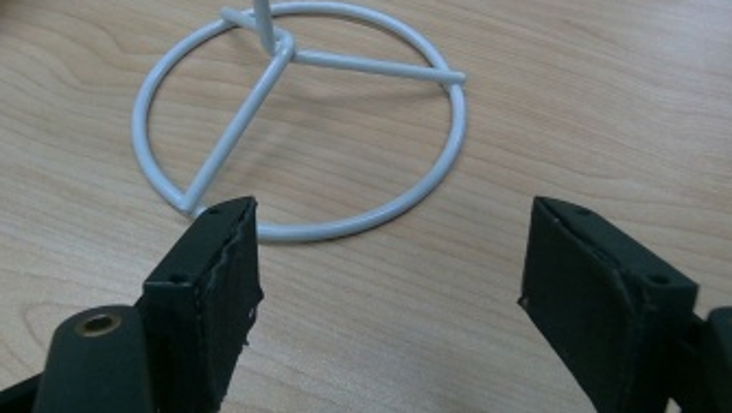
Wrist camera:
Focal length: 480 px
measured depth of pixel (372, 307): 5.7in.
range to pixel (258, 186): 6.7in.
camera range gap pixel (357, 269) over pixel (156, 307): 3.4in.
